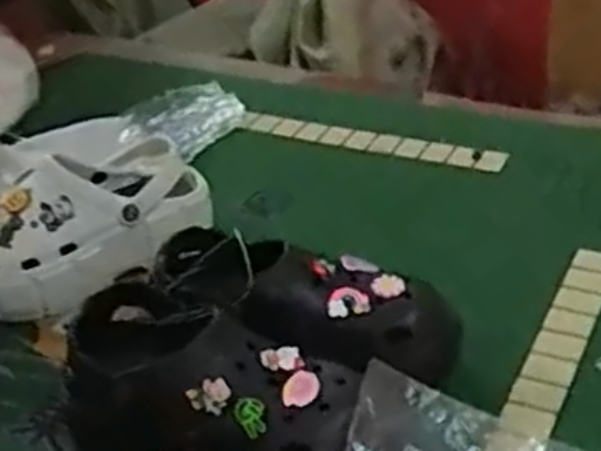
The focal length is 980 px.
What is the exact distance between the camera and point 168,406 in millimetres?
623

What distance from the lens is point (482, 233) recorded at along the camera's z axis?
99.1cm

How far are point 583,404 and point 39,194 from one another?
1.531 feet

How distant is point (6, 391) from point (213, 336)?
20.1cm

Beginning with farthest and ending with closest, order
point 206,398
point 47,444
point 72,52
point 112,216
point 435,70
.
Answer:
point 435,70 > point 72,52 > point 112,216 > point 47,444 > point 206,398

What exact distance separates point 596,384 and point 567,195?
27.6 centimetres

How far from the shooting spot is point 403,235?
99.9 cm

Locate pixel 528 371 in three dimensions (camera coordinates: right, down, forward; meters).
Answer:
(0.175, 0.112, 0.745)

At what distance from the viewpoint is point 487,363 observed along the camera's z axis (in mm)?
772

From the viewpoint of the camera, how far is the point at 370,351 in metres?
0.669

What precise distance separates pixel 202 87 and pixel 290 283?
0.478 metres

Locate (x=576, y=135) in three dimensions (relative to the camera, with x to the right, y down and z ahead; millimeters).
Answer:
(283, -92, 996)

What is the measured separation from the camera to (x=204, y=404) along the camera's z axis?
24.56 inches

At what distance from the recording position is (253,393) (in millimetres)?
637

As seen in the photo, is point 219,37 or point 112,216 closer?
point 112,216

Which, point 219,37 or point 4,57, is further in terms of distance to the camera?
point 219,37

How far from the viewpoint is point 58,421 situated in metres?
0.708

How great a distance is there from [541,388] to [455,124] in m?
0.414

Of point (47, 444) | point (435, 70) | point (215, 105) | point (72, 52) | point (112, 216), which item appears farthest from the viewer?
point (435, 70)

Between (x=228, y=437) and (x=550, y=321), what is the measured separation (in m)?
0.312

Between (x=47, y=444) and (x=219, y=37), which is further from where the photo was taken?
(x=219, y=37)

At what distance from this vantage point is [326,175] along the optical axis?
1.002m

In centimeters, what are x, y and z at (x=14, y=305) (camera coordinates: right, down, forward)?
(-24.0, 6.8, 82.2)
